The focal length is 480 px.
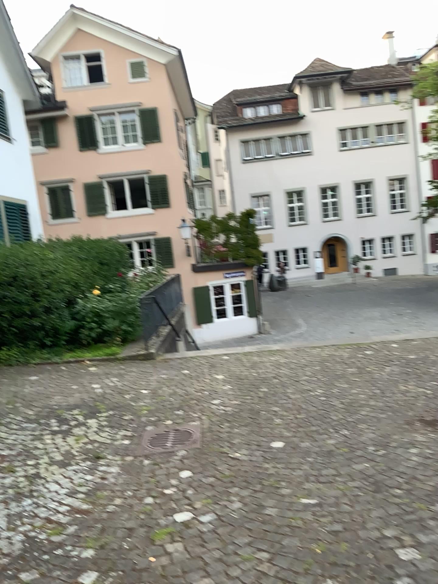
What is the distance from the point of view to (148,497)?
3393 mm

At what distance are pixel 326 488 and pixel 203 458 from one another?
1123 millimetres

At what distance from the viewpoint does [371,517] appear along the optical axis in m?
2.84

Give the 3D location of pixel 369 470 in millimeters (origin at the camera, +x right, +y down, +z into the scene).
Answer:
(1070, 1285, 3467)

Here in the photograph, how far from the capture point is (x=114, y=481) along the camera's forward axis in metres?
3.70

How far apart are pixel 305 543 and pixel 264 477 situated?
0.88m

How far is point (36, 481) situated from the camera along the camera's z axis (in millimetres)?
3799

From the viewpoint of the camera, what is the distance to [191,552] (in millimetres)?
2686

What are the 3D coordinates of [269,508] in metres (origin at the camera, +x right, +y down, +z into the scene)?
(0.31, 1.38, 3.06)

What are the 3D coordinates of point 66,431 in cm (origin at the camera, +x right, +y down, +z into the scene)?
(-157, 143, 494)

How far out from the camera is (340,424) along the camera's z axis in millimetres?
4410

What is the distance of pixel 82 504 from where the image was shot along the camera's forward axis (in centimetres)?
337

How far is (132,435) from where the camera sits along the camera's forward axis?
184 inches

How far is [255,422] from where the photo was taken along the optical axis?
468 centimetres
